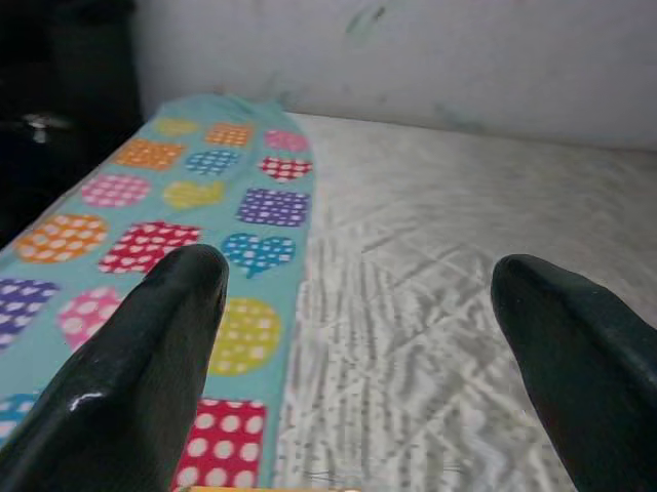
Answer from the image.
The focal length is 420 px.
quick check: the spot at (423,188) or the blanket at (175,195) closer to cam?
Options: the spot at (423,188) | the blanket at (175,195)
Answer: the blanket at (175,195)
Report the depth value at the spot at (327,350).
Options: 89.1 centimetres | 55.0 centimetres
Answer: 55.0 centimetres
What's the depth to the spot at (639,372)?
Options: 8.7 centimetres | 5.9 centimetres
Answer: 5.9 centimetres
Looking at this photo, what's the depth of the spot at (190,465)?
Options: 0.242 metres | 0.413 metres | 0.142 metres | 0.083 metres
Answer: 0.413 metres
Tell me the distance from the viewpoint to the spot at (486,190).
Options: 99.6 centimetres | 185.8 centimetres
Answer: 99.6 centimetres
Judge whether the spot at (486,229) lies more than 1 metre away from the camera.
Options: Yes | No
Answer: No
